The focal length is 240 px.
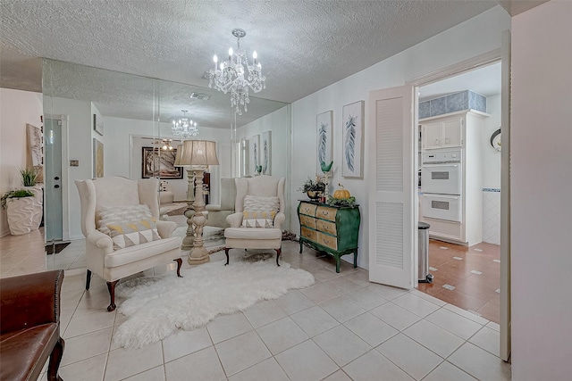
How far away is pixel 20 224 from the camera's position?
185 inches

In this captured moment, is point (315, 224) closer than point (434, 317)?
No

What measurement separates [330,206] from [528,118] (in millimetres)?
2155

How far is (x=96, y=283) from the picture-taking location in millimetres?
2811

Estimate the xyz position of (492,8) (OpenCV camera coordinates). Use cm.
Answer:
(171, -150, 201)

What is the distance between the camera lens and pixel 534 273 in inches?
49.4

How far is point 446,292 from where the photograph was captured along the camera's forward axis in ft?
8.51

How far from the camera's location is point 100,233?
8.04 feet

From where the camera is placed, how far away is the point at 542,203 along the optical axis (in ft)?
4.03

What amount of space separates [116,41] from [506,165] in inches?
143

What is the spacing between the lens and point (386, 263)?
276 centimetres

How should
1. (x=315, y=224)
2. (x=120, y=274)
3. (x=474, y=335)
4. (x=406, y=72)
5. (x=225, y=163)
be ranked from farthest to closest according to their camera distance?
(x=225, y=163)
(x=315, y=224)
(x=406, y=72)
(x=120, y=274)
(x=474, y=335)

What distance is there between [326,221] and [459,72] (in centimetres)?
212

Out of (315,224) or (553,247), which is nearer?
(553,247)

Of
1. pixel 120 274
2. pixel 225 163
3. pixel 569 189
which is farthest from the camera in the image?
pixel 225 163

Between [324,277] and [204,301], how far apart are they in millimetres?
1387

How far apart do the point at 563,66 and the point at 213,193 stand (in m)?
3.98

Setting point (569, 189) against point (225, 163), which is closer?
point (569, 189)

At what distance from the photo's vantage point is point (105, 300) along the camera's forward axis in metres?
2.40

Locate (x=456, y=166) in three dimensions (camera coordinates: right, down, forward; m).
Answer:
(2.96, -0.42, 4.25)

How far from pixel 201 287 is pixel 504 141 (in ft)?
9.52

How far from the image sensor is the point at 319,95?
4059mm

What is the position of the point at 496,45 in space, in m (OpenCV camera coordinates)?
(1.74, -1.20, 2.02)
